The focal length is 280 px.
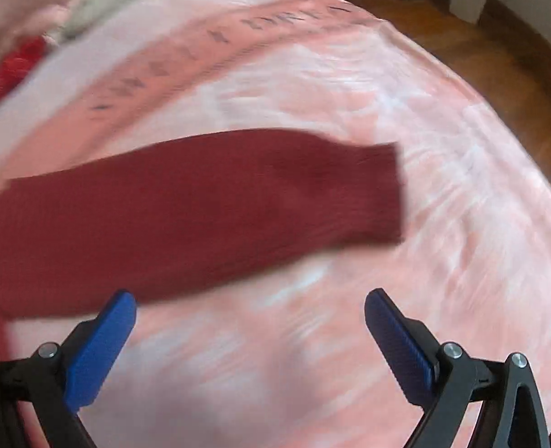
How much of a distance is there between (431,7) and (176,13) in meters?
2.033

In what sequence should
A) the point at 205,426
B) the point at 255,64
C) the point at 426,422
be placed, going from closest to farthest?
the point at 426,422, the point at 205,426, the point at 255,64

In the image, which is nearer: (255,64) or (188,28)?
(255,64)

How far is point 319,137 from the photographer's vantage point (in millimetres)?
226

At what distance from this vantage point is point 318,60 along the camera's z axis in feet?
0.877

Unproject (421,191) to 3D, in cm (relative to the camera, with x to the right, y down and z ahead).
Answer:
(12.0, -2.5, 20.6)

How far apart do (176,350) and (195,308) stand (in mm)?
36

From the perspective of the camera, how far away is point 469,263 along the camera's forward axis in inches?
7.13

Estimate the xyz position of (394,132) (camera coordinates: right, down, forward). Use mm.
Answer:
(108, -81, 227)

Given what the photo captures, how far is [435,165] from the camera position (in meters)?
0.212

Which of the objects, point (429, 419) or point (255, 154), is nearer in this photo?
point (429, 419)

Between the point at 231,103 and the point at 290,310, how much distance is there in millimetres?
194

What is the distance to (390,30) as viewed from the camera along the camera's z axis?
29.1 centimetres

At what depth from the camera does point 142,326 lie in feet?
0.613

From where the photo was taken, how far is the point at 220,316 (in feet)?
0.611

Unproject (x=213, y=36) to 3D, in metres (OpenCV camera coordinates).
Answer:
(-0.076, -0.248, 0.303)

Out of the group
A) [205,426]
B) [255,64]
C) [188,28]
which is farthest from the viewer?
[188,28]

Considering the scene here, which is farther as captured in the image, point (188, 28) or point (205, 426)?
point (188, 28)

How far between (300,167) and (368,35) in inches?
9.12

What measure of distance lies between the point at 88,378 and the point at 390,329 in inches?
4.14

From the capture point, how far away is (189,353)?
178 mm

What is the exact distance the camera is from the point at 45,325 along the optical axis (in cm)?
19.2

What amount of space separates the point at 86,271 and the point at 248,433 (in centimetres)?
18.4
